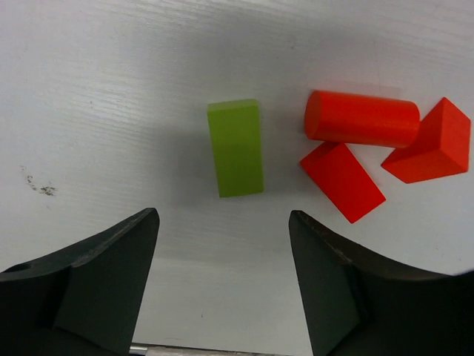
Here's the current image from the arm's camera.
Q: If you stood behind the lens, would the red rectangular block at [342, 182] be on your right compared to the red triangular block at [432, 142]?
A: no
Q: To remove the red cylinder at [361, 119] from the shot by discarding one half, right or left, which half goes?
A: right
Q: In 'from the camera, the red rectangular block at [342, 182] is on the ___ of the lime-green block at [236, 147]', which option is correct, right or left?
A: right
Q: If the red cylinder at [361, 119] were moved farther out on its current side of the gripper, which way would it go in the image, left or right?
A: right
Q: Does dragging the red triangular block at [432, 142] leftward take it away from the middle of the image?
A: no
